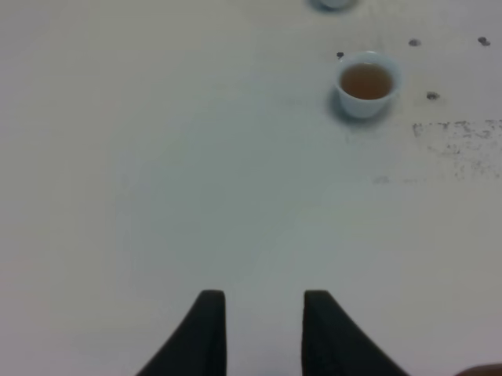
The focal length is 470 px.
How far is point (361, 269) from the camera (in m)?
0.351
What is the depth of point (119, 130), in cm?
42.9
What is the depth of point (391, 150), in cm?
40.5
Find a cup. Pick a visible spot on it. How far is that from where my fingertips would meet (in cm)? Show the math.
Where the fingertips would meet: pixel (268, 306), depth ≈ 12.4 cm
Cup: pixel (363, 109), depth ≈ 40.3 cm
Ahead = object depth − fingertip depth = 40.3 − 12.4 = 27.9 cm
Right of the fingertips ≈ 8.8 cm
Down from the fingertips ≈ -9.9 cm
Straight-line distance = √(ahead² + right² + down²) = √(27.9² + 8.8² + (-9.9)²) = 30.9 cm
